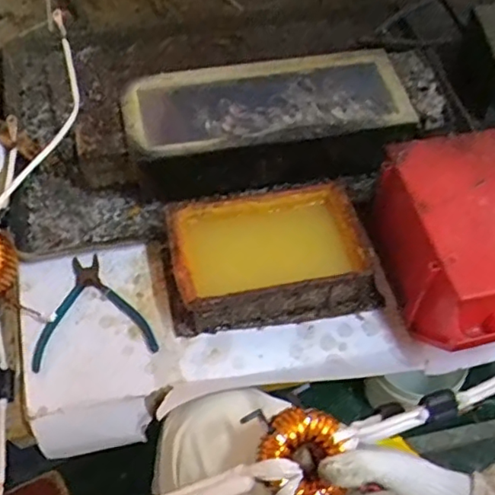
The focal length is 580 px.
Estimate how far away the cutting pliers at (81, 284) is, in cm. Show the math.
Edge pixels: (34, 347), (159, 347)
Real size across the view ≈ 13.9 cm
Size in pixels = 159 - 34 = 125 px
Depth = focal length × real size / size in pixels = 580 × 13.9 / 125 = 64.5 cm
